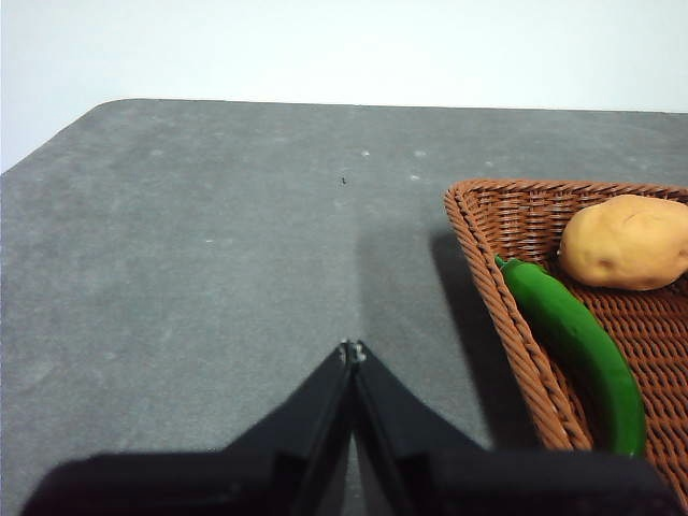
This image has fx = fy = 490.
> If the camera were level and pointing due south, would the yellow-brown potato be toward the west or east?
West.
> Does dragging the wicker basket located at <510, 217> leftward take it away from the middle of the image?
No.
